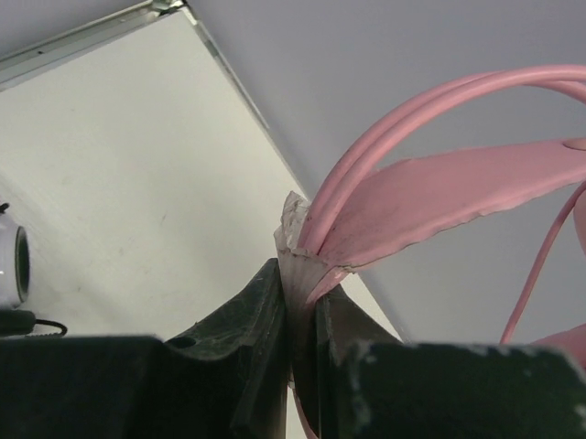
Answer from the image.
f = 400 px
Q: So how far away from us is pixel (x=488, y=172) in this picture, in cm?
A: Roughly 11.6 centimetres.
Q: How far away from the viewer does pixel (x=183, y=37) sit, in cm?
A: The camera is 51.8 centimetres from pixel (x=183, y=37).
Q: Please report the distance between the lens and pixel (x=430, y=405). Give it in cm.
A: I'd estimate 3.0 centimetres.
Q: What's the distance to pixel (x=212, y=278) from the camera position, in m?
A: I'd estimate 0.510 metres.
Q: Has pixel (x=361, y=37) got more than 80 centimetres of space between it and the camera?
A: no
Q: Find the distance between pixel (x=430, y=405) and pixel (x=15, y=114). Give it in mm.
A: roughly 489 millimetres
